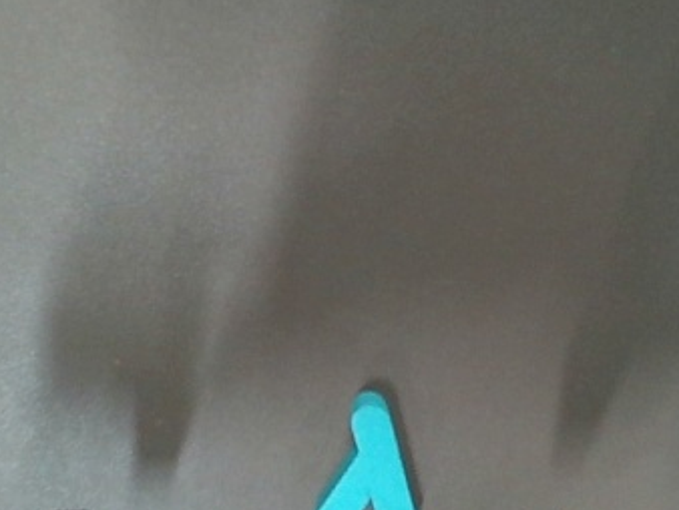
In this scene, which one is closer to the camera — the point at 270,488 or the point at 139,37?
the point at 139,37

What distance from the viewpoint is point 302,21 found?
0.159 metres

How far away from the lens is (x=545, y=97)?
16.4 centimetres

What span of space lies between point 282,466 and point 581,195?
9.1 cm

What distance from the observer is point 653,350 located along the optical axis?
0.577ft

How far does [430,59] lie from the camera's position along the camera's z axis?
162 millimetres

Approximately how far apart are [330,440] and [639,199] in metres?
0.088

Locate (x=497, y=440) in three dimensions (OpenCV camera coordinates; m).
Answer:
(0.037, 0.043, 0.179)

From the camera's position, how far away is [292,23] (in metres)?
0.159

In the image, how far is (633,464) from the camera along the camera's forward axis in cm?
18.1

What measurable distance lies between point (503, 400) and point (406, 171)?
0.057 m

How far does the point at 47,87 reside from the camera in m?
0.160

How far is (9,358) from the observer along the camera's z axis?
0.561 feet

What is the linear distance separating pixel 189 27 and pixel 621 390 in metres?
0.125

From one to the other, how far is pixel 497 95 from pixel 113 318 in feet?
0.312

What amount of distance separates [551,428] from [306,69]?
98 mm

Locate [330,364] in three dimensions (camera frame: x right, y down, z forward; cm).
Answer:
(-0.2, 2.4, 17.4)

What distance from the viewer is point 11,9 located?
157 mm

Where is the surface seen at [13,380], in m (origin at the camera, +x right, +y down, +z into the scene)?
(-0.071, 0.027, 0.172)
